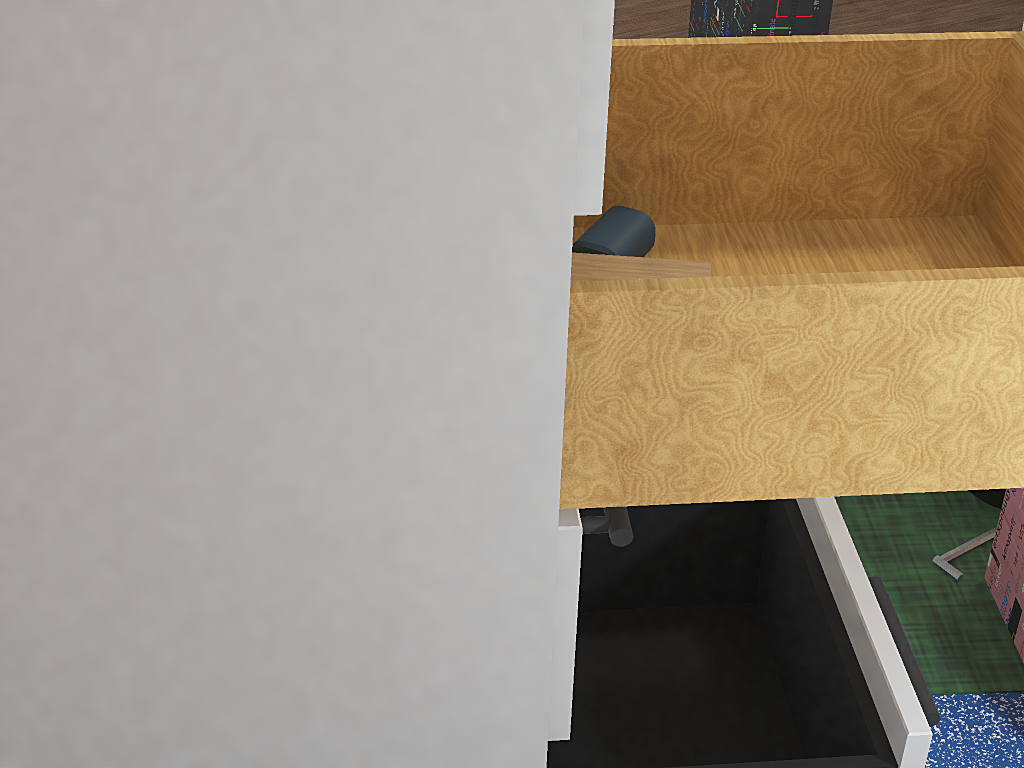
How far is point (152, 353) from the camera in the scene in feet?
1.913

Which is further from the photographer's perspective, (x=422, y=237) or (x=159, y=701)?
(x=159, y=701)

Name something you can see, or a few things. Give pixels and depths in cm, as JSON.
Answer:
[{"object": "hex key", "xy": [960, 551], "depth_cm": 106.0}]

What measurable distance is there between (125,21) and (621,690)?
553 mm

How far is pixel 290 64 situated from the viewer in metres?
0.525

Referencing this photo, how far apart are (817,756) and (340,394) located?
411 mm

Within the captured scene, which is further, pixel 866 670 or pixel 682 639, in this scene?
pixel 682 639

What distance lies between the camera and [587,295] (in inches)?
23.67

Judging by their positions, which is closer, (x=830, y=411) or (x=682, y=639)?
(x=830, y=411)

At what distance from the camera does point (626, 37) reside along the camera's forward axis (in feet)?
11.983

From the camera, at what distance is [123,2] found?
50.8 centimetres

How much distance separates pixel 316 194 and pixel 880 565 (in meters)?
0.613

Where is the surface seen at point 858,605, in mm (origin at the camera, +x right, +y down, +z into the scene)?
(176, 112, 826)

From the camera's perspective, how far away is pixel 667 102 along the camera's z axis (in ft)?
2.645

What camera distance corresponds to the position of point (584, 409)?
631mm

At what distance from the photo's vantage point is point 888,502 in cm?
110.6

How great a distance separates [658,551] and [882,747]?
228 mm

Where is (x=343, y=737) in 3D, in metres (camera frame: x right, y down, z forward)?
(-0.073, 0.153, 0.705)
